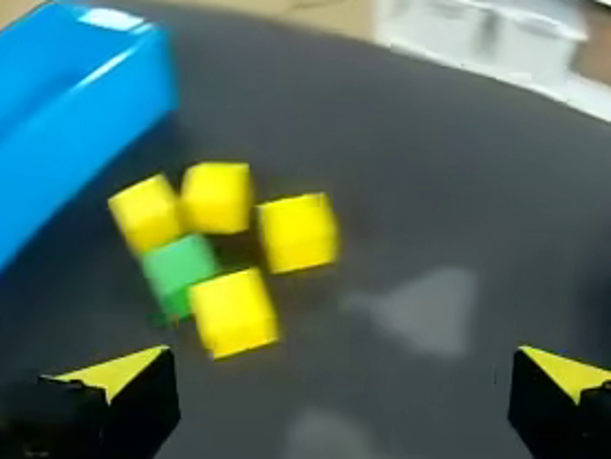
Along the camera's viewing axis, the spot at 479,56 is 1415 mm out.
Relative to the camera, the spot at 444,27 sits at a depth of 1387 mm.
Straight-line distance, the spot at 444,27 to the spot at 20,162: 1446 mm.
